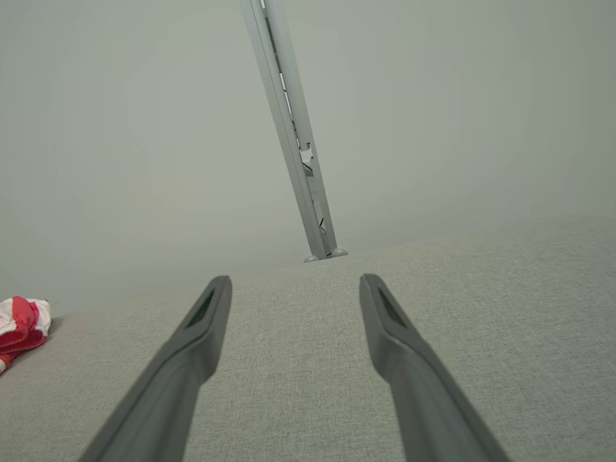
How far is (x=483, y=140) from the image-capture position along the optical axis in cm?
68.0

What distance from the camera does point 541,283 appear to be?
31.7 cm

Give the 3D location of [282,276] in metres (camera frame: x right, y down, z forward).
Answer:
(-0.039, 0.069, 0.467)

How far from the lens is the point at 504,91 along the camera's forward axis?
64.4cm

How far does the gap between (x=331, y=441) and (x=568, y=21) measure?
793 mm

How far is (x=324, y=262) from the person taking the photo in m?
0.50

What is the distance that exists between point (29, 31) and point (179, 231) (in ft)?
1.68

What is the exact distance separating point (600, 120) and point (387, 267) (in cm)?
59.2

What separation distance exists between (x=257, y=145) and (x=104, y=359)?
0.51 metres

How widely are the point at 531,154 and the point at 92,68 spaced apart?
937 millimetres

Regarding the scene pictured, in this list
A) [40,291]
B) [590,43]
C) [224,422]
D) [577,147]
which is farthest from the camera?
[40,291]

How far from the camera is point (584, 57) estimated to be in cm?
61.3

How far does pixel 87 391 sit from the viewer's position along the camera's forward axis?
0.31 meters

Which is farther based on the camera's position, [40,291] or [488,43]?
[40,291]

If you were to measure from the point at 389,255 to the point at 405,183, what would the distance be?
32.0 centimetres

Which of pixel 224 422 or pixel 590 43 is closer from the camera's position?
pixel 224 422

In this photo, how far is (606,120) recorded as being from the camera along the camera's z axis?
647 millimetres

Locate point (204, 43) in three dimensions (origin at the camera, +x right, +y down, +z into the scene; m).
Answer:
(-0.206, -0.370, 0.638)

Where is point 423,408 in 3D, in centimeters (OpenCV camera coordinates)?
(2.4, 3.6, 6.3)

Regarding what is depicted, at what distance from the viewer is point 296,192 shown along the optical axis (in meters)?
0.74

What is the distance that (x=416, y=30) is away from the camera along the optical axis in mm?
620

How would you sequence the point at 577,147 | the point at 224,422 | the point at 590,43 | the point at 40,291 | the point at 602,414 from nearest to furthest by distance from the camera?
1. the point at 602,414
2. the point at 224,422
3. the point at 590,43
4. the point at 577,147
5. the point at 40,291

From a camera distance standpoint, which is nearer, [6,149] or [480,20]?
[480,20]
